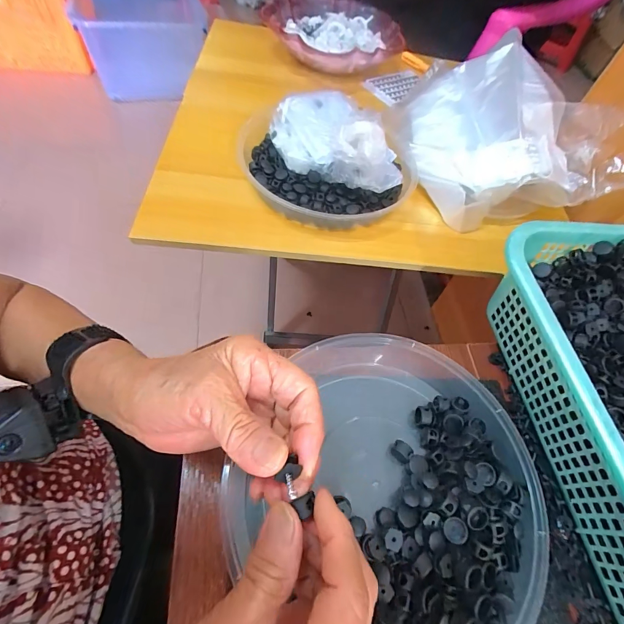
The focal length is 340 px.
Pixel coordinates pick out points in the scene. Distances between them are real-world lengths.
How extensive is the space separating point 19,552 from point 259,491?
0.556 feet

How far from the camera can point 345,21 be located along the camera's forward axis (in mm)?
677

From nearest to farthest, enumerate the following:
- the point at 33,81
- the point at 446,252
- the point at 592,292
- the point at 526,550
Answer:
the point at 526,550
the point at 592,292
the point at 446,252
the point at 33,81

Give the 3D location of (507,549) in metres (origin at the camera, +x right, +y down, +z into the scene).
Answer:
(0.143, 0.173, 0.243)

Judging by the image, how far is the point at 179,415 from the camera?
0.580 feet

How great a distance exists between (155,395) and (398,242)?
345 mm

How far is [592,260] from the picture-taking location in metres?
0.357

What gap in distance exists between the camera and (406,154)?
494mm

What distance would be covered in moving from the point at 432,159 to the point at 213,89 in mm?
370

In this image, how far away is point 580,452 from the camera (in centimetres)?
26.3

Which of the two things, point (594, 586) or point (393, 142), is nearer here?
point (594, 586)

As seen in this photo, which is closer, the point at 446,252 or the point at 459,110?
the point at 446,252

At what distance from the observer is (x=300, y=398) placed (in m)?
0.187

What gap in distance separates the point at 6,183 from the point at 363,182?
71.89 inches

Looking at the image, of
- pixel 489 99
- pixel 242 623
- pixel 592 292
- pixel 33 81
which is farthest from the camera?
pixel 33 81

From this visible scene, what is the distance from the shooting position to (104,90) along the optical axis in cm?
138.8

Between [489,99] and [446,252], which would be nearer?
[446,252]

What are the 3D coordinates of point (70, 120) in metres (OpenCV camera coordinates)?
(-1.010, -0.804, 1.472)

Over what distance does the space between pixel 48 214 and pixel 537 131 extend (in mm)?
1941

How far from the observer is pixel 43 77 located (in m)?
1.363

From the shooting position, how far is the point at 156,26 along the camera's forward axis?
121.5 centimetres

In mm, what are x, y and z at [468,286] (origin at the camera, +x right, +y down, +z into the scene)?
(467, -74, 999)

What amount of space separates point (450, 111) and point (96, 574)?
0.679 m
